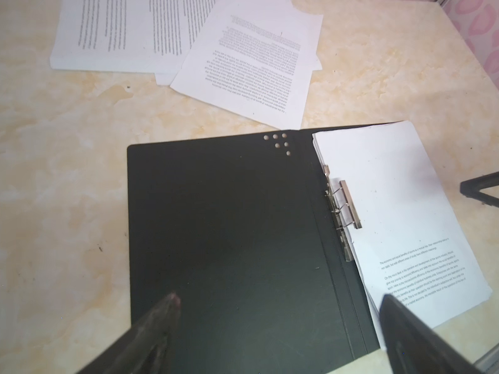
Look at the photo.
Which way, and how far, should the hand shift sideways to be centered on the metal spine clip? Roughly is fine. Write numbers in words.
Answer: Right by eight centimetres
What is the projected distance from the fingertips to the metal spine clip along the approach direction? Roughly is fine. Write numbers in words.
Answer: Twenty-two centimetres
Estimate the left/right move needed to align the gripper with the sheet at (415, 259). Roughly is fine. Write numbers in words.
Answer: Right by twenty-one centimetres
